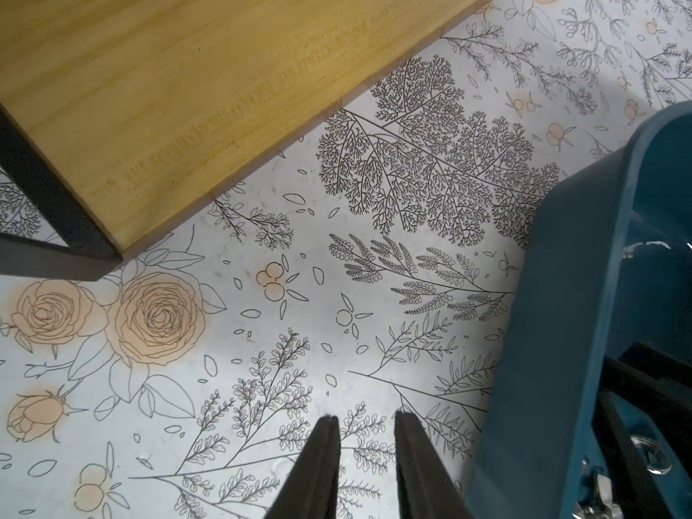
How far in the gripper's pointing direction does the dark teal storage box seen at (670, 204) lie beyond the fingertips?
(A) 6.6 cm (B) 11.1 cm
B
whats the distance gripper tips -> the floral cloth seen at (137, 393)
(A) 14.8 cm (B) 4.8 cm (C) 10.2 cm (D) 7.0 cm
C
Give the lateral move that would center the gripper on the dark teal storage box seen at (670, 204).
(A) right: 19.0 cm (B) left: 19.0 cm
A
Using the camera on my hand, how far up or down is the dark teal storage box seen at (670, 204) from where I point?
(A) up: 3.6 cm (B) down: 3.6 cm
A
